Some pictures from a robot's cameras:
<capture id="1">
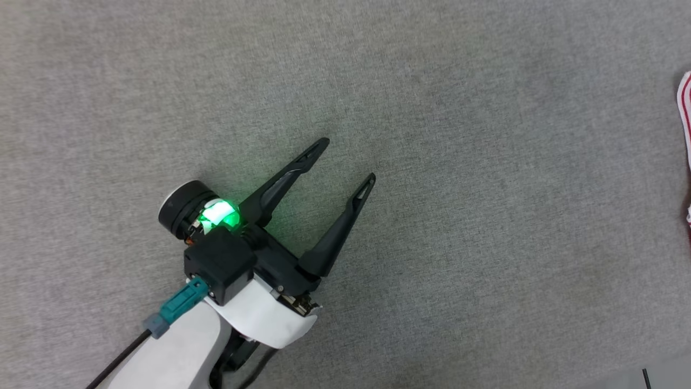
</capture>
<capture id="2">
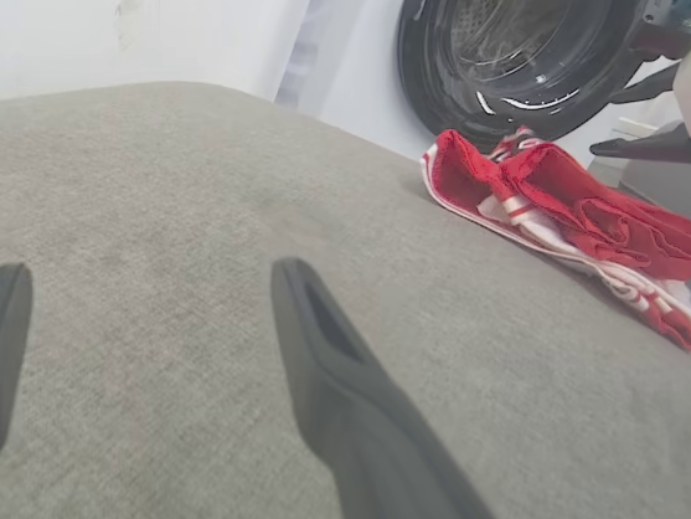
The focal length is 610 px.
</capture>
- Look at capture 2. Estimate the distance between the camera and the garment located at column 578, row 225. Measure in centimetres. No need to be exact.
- I'd estimate 41 centimeters.
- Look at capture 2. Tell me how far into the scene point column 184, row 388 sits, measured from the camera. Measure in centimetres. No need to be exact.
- It's roughly 18 centimeters from the lens.
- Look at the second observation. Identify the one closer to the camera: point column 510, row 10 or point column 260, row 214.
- Point column 260, row 214 is nearer the lens.
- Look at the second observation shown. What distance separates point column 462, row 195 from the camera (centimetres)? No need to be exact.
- 43 centimeters or so.
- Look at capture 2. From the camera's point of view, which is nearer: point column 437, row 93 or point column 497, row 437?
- Point column 497, row 437 is nearer.
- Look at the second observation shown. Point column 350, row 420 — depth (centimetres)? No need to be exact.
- Roughly 8 centimeters.
